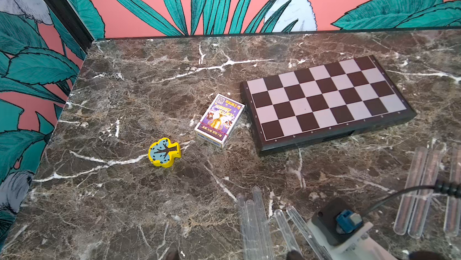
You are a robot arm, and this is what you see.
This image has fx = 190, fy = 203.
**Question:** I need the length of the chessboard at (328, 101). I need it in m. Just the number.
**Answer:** 0.278

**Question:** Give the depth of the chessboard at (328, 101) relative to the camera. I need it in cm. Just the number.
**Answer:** 33.6

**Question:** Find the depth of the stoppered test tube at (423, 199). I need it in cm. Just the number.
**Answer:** 29.0

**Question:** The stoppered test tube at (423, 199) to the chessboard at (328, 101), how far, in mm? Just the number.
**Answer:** 205

